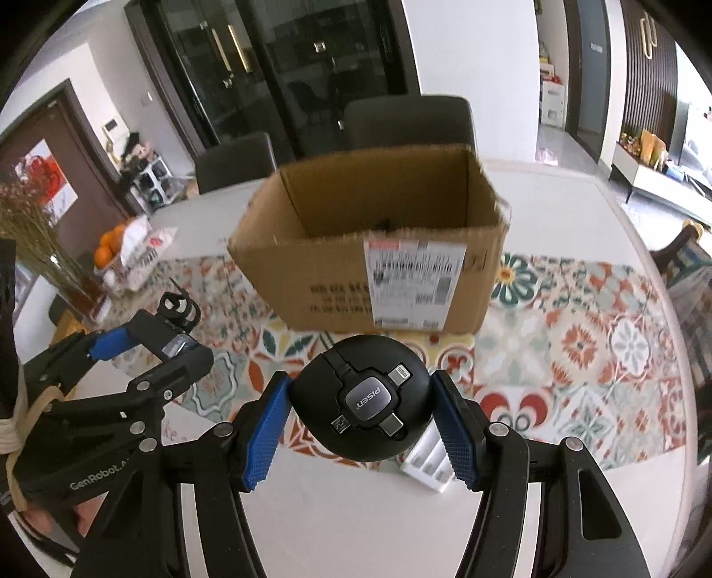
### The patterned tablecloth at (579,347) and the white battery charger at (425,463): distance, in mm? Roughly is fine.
222

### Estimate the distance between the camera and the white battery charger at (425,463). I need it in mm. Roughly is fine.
212

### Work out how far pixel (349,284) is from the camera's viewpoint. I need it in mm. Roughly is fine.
242

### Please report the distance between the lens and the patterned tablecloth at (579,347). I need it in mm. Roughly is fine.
245

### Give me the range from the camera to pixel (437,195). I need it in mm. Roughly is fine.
303

